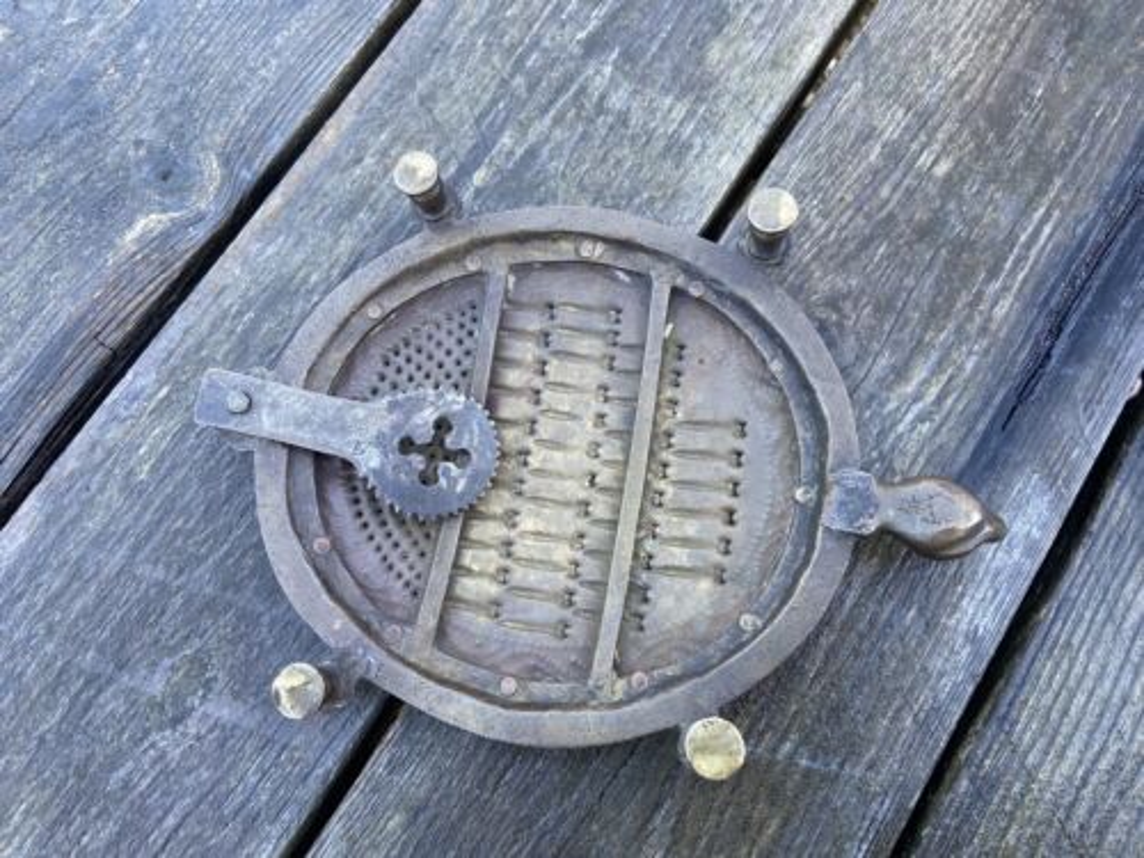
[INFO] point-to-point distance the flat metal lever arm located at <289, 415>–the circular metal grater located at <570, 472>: 97mm.
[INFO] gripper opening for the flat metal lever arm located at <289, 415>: 19mm.
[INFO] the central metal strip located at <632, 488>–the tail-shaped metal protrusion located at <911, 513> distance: 93mm.
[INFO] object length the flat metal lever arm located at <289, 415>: 61mm.
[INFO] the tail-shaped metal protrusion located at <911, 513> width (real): 22mm.
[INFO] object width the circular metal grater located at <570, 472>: 181mm.
